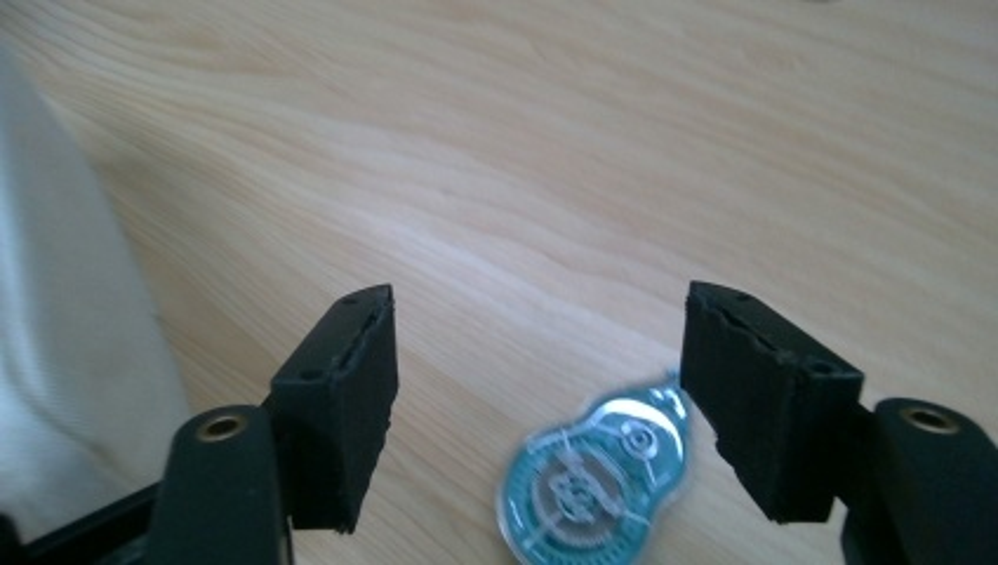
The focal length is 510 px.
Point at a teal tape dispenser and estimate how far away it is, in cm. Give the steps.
Pixel: (596, 469)
Opposite edges: (500, 521), (686, 454)
Size in the image = √((686 − 500)² + (521 − 454)²) = 198 px
Physical size ≈ 7.0 cm
Depth = focal length × physical size ÷ size in the image = 510 × 7.0 ÷ 198 = 18.0 cm
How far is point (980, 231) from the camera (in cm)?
23.4
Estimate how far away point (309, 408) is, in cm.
6.9
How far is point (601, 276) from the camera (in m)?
0.221
